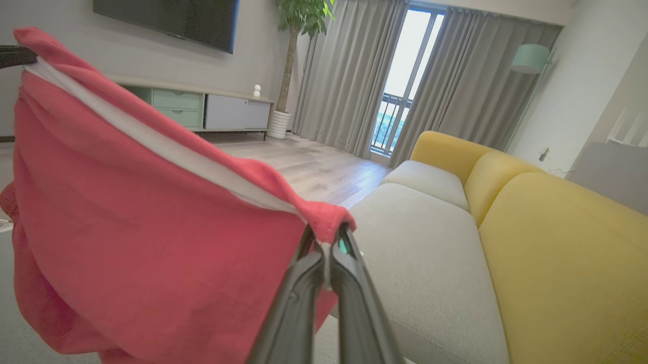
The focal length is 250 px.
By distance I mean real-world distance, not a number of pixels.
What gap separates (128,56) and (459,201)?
2595 mm

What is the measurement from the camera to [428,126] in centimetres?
329.8

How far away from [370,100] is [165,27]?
2.51 meters

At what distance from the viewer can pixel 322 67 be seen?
12.082 ft

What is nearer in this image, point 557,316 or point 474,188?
point 557,316

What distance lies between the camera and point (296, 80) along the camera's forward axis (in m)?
3.62

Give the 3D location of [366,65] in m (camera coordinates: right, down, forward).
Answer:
(0.586, -1.908, 3.442)

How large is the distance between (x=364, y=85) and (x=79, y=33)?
2.99 m

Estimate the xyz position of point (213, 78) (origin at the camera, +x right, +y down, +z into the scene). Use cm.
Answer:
(-113.1, -126.9, 252.0)

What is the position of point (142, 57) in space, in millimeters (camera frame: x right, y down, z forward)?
(-1442, -1148, 1914)

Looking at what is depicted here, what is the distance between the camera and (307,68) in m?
3.73

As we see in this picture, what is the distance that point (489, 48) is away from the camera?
2818 millimetres

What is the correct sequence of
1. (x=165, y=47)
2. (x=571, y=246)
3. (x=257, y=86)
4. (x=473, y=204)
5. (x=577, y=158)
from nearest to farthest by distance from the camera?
(x=571, y=246) → (x=577, y=158) → (x=473, y=204) → (x=165, y=47) → (x=257, y=86)

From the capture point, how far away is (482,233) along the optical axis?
126.2 cm

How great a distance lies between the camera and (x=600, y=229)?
53.1 centimetres

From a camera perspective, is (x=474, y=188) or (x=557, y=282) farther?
(x=474, y=188)

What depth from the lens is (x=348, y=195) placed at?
2140mm

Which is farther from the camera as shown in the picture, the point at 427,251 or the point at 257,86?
the point at 257,86

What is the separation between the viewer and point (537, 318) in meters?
0.55

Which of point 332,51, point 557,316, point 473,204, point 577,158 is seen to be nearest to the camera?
point 557,316

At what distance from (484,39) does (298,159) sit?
257.1cm

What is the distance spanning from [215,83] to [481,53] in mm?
3032

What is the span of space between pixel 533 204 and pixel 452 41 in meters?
2.98
